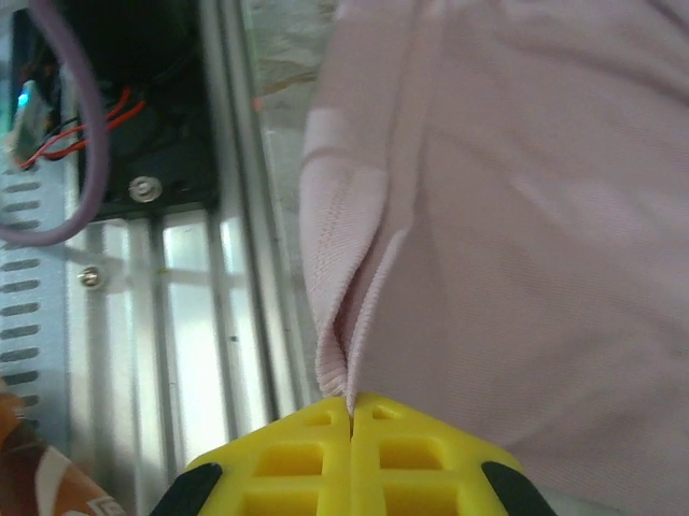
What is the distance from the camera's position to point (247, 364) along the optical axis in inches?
7.82

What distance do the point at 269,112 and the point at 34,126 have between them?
0.119m

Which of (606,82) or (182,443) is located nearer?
(182,443)

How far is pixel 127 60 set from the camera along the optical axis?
208mm

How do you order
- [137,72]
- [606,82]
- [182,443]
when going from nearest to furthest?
[182,443], [137,72], [606,82]

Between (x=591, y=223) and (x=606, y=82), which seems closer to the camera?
(x=591, y=223)

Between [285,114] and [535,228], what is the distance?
151mm

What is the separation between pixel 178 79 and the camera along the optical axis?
232mm

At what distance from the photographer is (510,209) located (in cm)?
22.4

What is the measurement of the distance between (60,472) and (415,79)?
9.79 inches

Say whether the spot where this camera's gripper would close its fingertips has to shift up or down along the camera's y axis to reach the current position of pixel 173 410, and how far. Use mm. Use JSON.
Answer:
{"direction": "down", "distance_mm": 34}

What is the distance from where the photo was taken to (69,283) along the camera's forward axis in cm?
20.6

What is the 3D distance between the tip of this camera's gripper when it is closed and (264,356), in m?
0.115

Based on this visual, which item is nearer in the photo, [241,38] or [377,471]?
[377,471]

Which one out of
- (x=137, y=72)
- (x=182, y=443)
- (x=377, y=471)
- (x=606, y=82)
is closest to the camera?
(x=377, y=471)

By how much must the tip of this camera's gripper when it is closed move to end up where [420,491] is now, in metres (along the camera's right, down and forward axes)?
(0.009, -0.003, -0.035)

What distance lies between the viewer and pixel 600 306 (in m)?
0.208

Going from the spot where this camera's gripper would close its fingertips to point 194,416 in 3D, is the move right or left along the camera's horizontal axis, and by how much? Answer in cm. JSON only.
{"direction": "left", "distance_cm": 7.0}

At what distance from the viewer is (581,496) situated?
18.4cm

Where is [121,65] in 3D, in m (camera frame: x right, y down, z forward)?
(-0.113, -0.097, 0.209)

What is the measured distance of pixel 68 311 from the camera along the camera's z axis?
202mm

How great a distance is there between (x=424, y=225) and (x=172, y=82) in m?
0.159

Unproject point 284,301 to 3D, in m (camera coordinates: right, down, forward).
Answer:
(-0.030, 0.021, 0.209)

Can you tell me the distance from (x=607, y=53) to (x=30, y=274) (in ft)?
1.129

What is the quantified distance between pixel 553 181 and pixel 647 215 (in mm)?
52

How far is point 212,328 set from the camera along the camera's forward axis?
203mm

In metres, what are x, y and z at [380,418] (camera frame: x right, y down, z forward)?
(0.007, 0.031, 0.081)
